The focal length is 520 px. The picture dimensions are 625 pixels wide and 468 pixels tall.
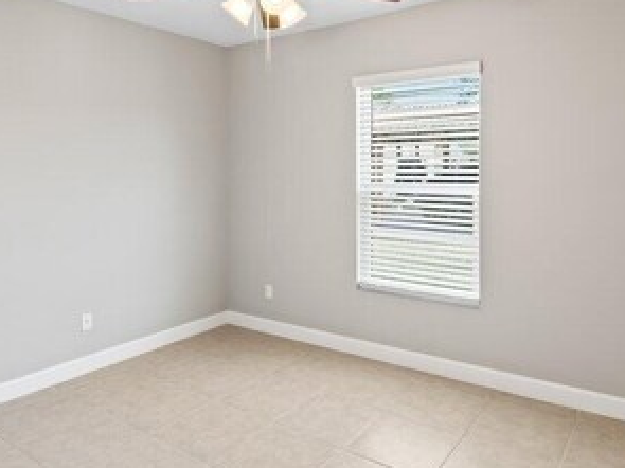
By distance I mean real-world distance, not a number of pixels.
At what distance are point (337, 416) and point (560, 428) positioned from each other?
3.96 feet

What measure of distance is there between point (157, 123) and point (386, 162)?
6.09 feet

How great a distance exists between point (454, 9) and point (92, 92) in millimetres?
2595

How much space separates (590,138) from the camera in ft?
9.39

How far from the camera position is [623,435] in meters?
2.83

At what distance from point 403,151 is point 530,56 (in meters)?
1.07

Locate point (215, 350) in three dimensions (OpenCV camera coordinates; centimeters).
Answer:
(-75, 87, 420)

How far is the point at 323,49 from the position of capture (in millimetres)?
3929

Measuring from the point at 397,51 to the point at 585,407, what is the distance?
2.53 m

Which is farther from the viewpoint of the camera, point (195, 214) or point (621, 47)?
point (195, 214)

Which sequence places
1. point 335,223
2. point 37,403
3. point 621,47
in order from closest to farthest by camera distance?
point 621,47
point 37,403
point 335,223

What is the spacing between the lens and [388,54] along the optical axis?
3.59 metres

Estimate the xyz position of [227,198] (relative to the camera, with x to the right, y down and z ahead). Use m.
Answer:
(-0.77, -0.36, 4.75)

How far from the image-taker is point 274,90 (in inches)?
168

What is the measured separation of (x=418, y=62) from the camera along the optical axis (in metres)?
3.46

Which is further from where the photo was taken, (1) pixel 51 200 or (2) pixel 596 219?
(1) pixel 51 200

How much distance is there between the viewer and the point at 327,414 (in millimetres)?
3157

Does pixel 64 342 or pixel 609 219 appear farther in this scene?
pixel 64 342

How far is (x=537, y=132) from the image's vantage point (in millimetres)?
3040

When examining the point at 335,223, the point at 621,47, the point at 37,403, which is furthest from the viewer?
the point at 335,223

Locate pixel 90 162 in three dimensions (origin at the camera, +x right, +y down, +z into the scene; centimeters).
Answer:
(-158, -54, 370)

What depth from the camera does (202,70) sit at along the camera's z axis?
4366 millimetres

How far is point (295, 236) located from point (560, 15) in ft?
8.27
